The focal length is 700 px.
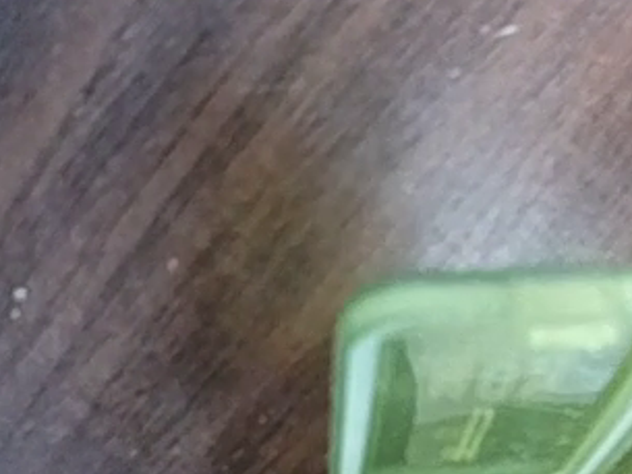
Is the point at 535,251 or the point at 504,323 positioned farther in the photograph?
the point at 535,251

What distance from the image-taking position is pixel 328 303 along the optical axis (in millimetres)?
96

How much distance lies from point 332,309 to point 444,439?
0.119 feet

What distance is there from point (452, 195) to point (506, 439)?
1.60 inches

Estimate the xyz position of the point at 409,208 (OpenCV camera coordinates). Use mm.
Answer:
(13, -4, 95)

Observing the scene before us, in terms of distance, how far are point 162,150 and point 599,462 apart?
0.066 meters

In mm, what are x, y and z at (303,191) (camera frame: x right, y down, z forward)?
(-2, -6, 94)

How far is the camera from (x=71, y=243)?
0.303 ft

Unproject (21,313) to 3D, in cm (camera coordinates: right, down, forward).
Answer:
(-4.2, 1.1, 9.3)

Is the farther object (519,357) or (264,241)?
(264,241)

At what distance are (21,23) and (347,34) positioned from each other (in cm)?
4.5

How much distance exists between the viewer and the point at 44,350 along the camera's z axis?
0.094 metres

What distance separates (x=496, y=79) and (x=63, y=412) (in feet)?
0.257

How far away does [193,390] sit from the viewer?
9.7 cm

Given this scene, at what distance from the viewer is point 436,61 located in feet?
0.303

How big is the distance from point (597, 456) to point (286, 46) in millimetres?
64

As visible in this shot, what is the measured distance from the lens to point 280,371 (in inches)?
3.82

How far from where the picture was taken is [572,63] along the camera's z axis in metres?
0.094

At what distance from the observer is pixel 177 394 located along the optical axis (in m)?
0.096

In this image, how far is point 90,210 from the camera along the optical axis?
92mm

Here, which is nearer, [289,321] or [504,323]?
[504,323]
